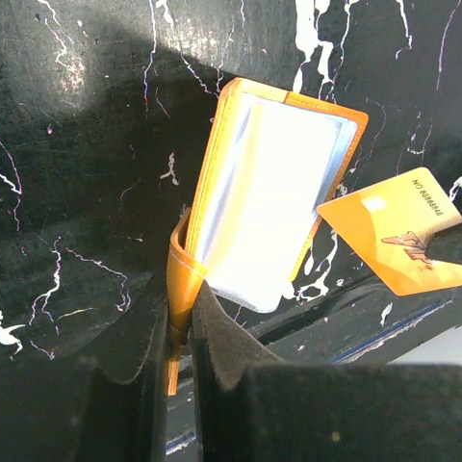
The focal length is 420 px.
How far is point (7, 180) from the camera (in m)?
0.153
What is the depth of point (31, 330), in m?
0.196
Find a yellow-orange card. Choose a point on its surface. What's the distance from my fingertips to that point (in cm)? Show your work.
Where the fingertips would meet: pixel (179, 284), depth ≈ 14.9 cm
Yellow-orange card: pixel (387, 218), depth ≈ 20.1 cm
Forward = object depth - fingertip depth = 20.1 - 14.9 = 5.2 cm
Right of the fingertips ≈ 10.0 cm
Down from the fingertips ≈ -2.5 cm
Total distance = √(forward² + right² + down²) = √(5.2² + 10.0² + (-2.5)²) = 11.5 cm
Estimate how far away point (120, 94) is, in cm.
15.4
